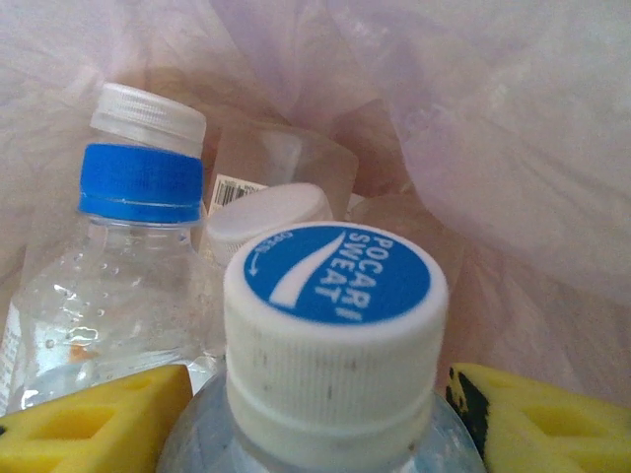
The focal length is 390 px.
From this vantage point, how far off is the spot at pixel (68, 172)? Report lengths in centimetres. 17.0 cm
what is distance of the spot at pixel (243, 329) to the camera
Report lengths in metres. 0.061 m
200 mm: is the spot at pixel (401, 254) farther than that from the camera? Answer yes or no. no
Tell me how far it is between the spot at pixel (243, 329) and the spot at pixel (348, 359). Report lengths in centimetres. 1.7 cm
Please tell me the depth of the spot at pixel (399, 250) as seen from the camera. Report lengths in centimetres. 7.2 cm
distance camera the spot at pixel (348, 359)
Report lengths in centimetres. 5.6 cm
